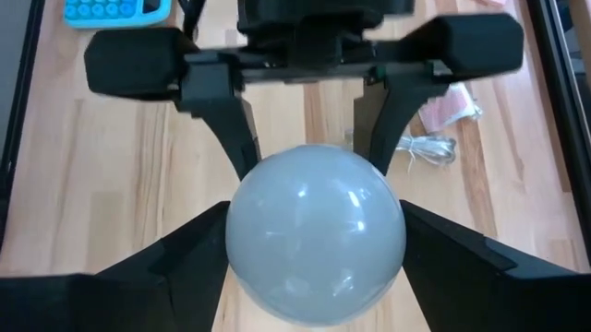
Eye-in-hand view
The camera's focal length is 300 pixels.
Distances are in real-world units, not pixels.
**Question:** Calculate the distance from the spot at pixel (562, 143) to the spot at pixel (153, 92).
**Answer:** 0.497 m

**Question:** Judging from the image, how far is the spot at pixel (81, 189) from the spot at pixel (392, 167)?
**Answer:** 0.410 m

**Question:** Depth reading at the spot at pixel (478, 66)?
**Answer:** 0.128 m

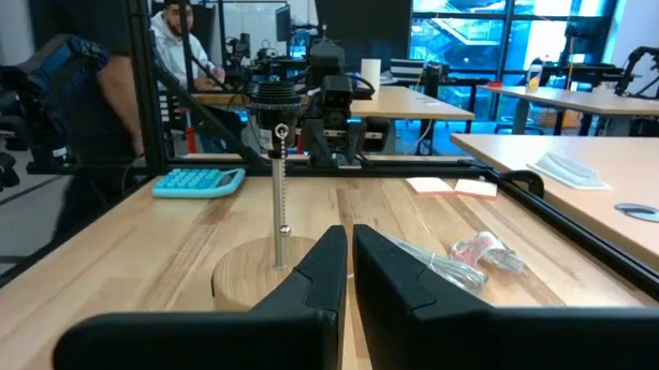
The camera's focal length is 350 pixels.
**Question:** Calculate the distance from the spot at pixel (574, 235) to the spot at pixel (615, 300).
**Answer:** 0.161 m

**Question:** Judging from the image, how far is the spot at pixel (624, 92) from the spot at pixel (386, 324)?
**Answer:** 4.414 m

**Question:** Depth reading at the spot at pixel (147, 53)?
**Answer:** 0.664 m

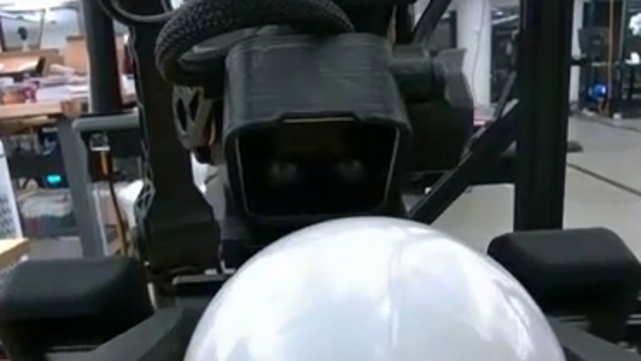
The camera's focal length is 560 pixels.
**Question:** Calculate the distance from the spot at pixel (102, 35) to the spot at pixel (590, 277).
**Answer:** 0.938 m

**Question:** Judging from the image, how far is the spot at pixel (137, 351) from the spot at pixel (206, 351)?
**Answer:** 0.011 m

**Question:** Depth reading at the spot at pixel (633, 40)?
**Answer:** 5.304 m

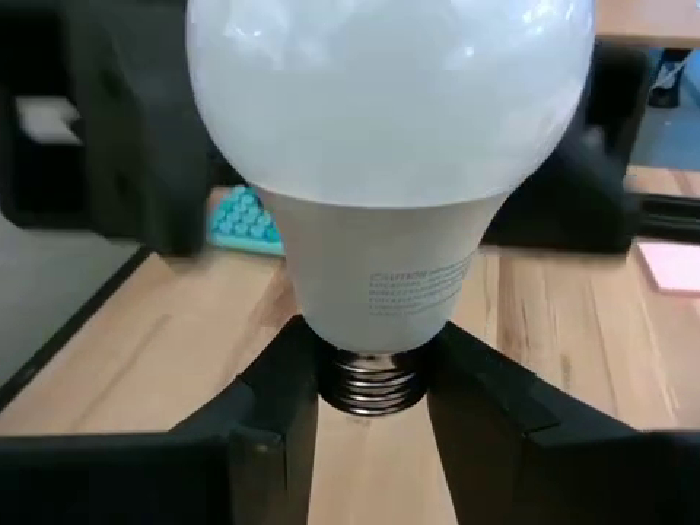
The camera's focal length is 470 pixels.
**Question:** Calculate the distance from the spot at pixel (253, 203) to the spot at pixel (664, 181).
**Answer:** 0.565 m

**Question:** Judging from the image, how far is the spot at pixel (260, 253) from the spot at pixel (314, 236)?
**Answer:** 0.476 m

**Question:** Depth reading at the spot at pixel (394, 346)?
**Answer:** 0.086 m

